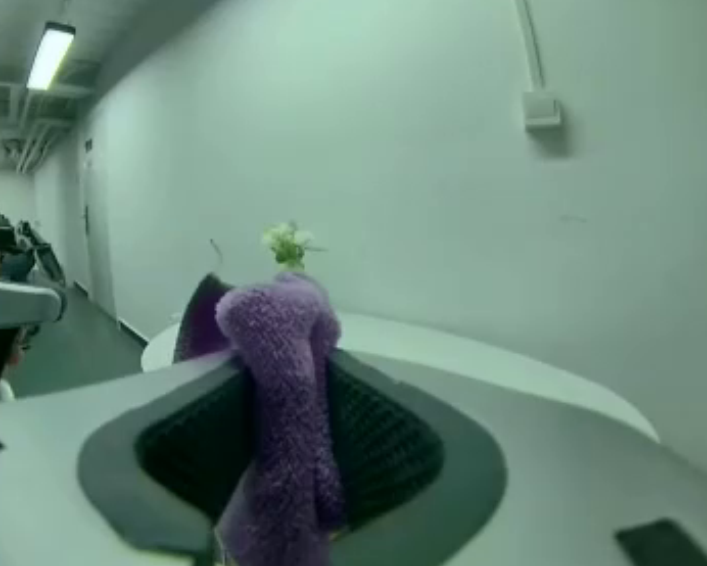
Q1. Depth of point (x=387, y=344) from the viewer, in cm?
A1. roughly 86.9 cm

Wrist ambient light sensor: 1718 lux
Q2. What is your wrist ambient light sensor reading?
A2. My wrist ambient light sensor reads 1718 lux.

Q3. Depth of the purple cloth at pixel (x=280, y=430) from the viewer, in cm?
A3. roughly 9.2 cm

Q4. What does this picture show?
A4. It shows a fuzzy purple cloth held between the dark jaws of my gripper, with a pale table, flowers and a plain wall behind it.

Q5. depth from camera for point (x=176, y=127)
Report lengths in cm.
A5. roughly 137.4 cm

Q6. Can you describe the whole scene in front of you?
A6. My gripper is holding a fuzzy purple cloth above a pale table, with some white and green flowers behind it. A plain wall with a small box and a cable conduit runs along the far side. To the left, a corridor with a lit ceiling light and a door stretches away.

